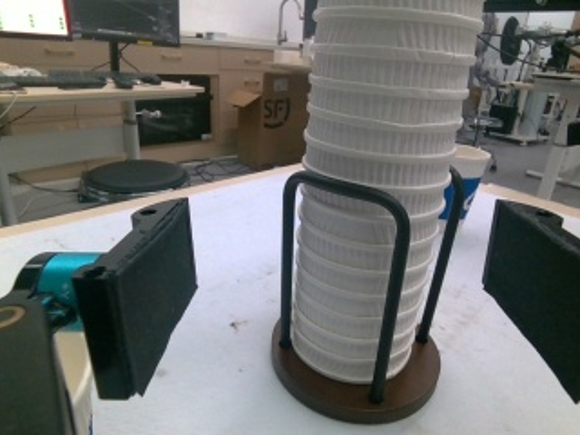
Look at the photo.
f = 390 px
Input: Is it the case that the spot at pixel <66, 145> is closer to the camera than the spot at pixel <212, 44>? (yes/no)
Output: Yes
Input: Please tell me the depth of the spot at pixel <341, 73> as seen from the camera. Measure in inches.
Output: 6.7 inches
Input: Distance of the spot at pixel <236, 352> from the lens? Measure in inches.
Output: 10.1 inches
Input: Estimate how far from the lens the spot at pixel <497, 176> is. Measure in inches.
Output: 120.3 inches
Input: Quick sanity check: the spot at pixel <352, 95> more than 9.1 inches out from the camera? (yes/no)
Output: No
Input: Camera distance of the spot at pixel <354, 135>? Measure in inches.
Output: 6.8 inches
